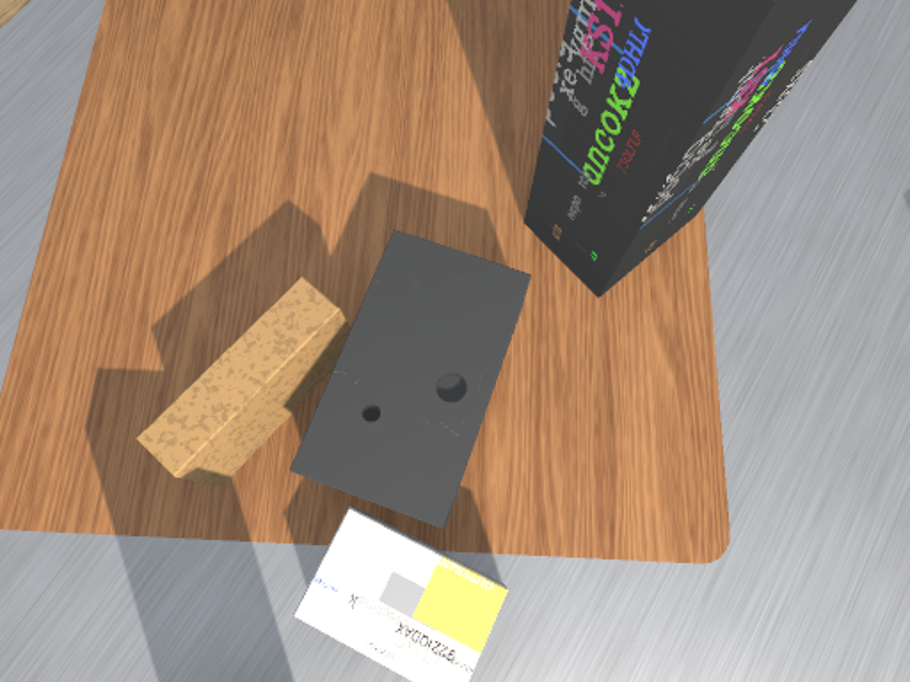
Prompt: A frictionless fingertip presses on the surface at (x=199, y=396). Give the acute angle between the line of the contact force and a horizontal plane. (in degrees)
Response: 90 deg

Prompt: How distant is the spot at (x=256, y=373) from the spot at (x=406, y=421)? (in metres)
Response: 0.07 m

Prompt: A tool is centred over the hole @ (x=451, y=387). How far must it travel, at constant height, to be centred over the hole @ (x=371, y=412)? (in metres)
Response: 0.04 m

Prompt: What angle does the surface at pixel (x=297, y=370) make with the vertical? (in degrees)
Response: 0 deg

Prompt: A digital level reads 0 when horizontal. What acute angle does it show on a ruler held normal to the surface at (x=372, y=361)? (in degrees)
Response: 90 deg

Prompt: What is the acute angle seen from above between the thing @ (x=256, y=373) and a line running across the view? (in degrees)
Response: 49 deg

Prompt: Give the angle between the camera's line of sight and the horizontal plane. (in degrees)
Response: 73 deg

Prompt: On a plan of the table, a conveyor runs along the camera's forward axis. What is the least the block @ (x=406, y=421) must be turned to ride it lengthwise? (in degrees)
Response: 20 deg

